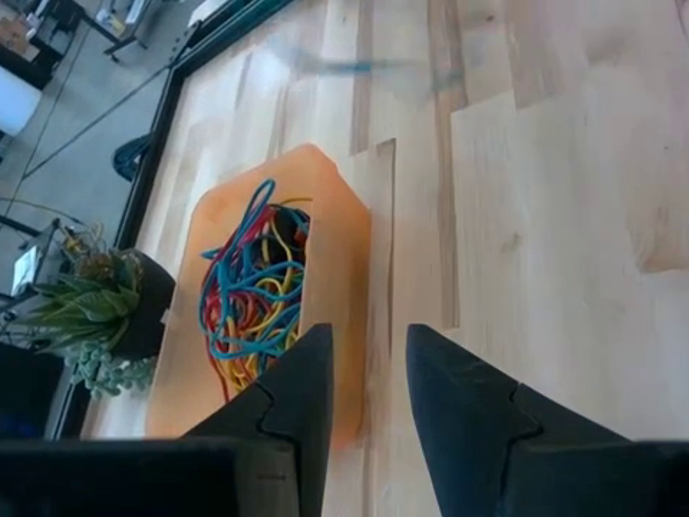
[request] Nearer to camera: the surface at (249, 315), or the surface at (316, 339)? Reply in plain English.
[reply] Of the surface at (249, 315) and the surface at (316, 339), the lower depth value goes to the surface at (316, 339).
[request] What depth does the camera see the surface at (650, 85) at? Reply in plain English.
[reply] Along the camera's viewing axis, the surface at (650, 85) is 25 centimetres out.
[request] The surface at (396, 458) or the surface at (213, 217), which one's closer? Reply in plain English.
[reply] Depth-wise, of the surface at (213, 217) and the surface at (396, 458), the nearer is the surface at (396, 458).
